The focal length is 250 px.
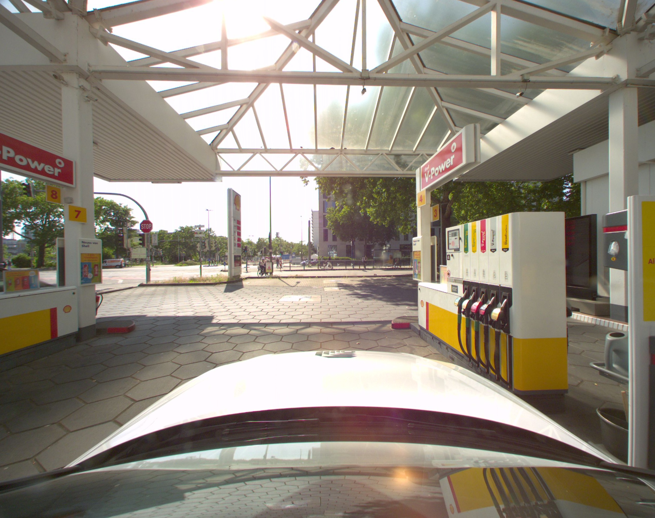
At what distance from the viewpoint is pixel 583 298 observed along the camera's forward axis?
6140mm

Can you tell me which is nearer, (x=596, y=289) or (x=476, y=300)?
(x=476, y=300)

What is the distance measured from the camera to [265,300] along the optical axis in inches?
349

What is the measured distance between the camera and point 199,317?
21.0 ft

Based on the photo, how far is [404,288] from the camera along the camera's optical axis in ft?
39.3

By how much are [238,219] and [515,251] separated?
687 inches

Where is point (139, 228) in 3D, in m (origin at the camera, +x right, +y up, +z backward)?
(-12.66, 1.88, -16.11)

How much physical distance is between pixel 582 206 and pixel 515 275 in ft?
22.6

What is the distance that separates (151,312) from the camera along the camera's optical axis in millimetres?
6971

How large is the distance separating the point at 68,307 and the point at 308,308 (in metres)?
5.11

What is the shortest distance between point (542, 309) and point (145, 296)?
42.4 feet

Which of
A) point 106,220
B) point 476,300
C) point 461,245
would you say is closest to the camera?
point 476,300

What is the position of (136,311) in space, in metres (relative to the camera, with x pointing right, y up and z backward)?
(-5.84, -1.58, -7.33)

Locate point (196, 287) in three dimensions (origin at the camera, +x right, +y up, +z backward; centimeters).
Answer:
(-709, -157, -1286)

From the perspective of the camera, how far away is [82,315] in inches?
179

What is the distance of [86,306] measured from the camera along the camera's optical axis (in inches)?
183

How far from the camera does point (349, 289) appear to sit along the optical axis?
12.2m

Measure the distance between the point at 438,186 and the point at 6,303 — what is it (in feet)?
22.6

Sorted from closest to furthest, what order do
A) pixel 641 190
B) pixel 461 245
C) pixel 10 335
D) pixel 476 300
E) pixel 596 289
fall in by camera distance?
pixel 476 300 < pixel 461 245 < pixel 10 335 < pixel 641 190 < pixel 596 289

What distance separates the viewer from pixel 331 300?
8.87 metres

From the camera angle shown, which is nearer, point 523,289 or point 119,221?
point 523,289

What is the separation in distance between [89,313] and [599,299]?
11349 mm

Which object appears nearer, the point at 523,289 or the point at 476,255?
the point at 523,289
